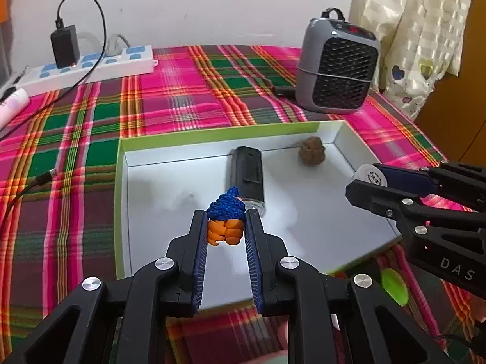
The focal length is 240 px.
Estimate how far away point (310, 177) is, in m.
0.231
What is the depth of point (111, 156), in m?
0.226
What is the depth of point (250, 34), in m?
0.548
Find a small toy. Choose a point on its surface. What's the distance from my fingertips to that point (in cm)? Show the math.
Where the fingertips would meet: at (224, 218), depth ~ 13.1 cm
Small toy: at (226, 213), depth ~ 11.7 cm
Ahead = object depth - fingertip depth = 11.7 - 13.1 = -1.4 cm
Right of the fingertips ~ 0.1 cm
Down from the fingertips ~ -0.6 cm
Total distance = sqrt(ahead**2 + right**2 + down**2) = sqrt((-1.4)**2 + 0.1**2 + (-0.6)**2) = 1.5 cm
